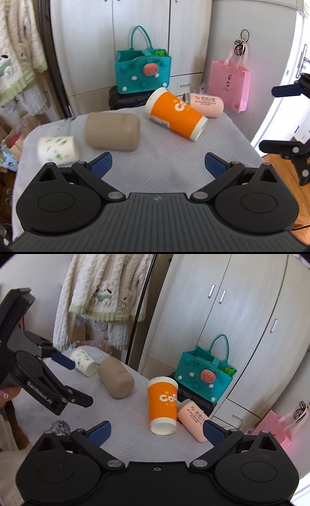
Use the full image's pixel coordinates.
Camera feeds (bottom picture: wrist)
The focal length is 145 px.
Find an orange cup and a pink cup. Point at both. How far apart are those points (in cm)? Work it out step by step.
Orange cup: pixel (163, 405), depth: about 33.5 cm
Pink cup: pixel (193, 419), depth: about 35.0 cm
Offset in the image plane: about 8.5 cm
Depth offset = 35.0 - 33.5 = 1.5 cm
Straight-line distance = sqrt(offset in the image plane^2 + depth offset^2) = sqrt(8.5^2 + 1.5^2) = 8.6 cm
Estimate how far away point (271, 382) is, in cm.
74.2
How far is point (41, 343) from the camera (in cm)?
17.0
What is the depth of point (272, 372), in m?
0.71
